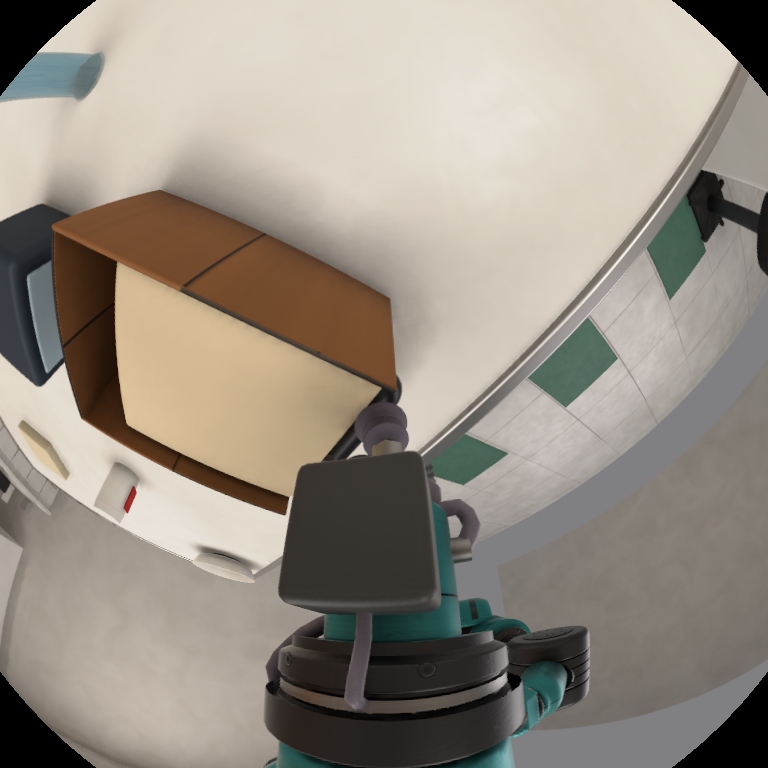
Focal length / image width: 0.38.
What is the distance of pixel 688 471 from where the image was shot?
193.2 centimetres

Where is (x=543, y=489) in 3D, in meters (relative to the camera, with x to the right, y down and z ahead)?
(1.361, 0.900, 2.098)

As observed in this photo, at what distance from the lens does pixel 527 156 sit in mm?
111

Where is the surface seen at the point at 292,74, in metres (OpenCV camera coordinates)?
(-0.047, -0.159, 0.081)

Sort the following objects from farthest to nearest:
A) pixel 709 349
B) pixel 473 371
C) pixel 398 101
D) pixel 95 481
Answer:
pixel 709 349 > pixel 95 481 > pixel 473 371 > pixel 398 101

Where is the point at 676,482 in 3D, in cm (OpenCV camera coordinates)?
(349.6, 117.7, 203.3)

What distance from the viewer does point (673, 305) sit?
3.222 ft

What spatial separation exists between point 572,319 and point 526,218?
0.080 metres

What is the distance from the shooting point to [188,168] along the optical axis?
10.8cm

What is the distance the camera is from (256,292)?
3.83 inches

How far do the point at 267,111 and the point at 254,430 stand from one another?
172mm

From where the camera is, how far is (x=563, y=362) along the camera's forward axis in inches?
48.70

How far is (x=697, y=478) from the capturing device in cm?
178.3

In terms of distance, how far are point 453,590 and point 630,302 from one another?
157.8 cm

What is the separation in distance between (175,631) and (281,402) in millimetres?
2971

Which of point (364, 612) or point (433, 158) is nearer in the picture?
point (364, 612)

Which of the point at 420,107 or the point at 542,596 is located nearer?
the point at 420,107

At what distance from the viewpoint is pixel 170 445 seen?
150 millimetres

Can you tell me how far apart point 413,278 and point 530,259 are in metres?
0.075

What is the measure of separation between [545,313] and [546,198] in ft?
0.260

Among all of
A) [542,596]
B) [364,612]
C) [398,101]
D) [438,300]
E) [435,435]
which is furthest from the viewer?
[542,596]

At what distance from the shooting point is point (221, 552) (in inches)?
22.40
